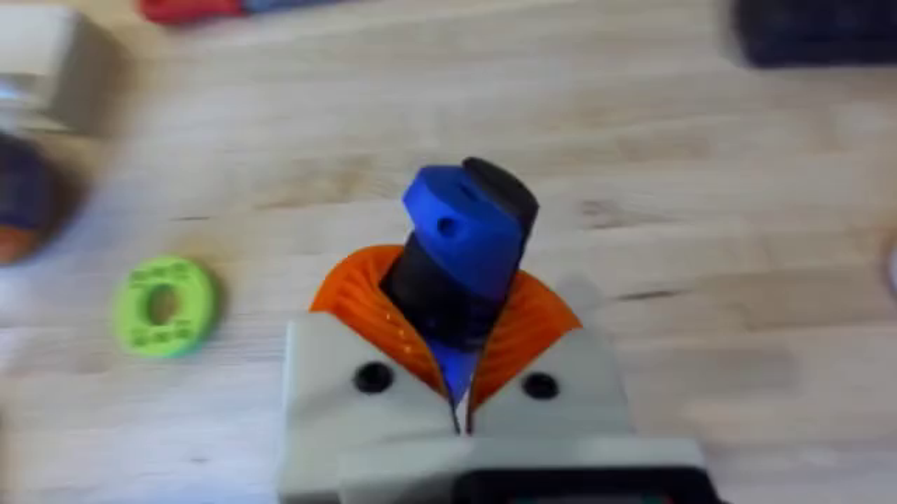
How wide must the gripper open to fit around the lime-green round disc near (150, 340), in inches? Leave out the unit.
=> 3.5
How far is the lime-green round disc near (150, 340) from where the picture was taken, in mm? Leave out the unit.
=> 430
